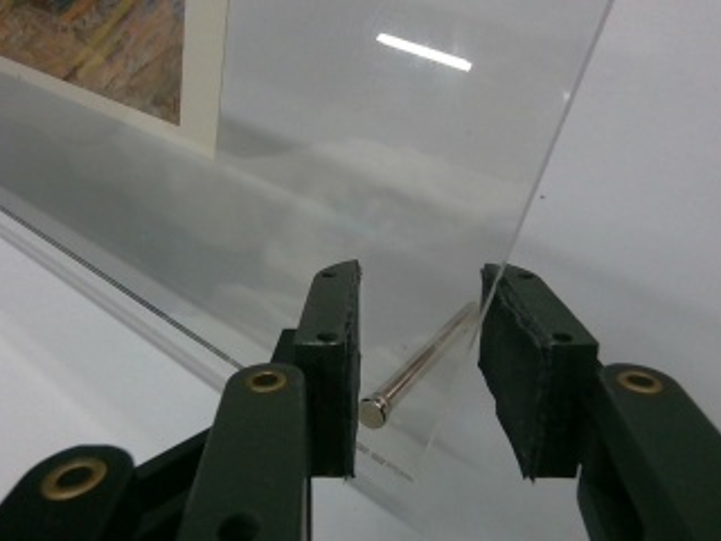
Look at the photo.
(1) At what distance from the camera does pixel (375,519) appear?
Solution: Approximately 13cm.
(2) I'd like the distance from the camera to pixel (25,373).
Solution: Approximately 17cm.
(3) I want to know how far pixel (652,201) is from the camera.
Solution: Approximately 19cm.
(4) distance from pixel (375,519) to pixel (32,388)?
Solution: Approximately 12cm.
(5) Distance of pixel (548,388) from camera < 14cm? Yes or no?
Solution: Yes.
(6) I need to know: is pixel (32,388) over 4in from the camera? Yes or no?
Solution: Yes.
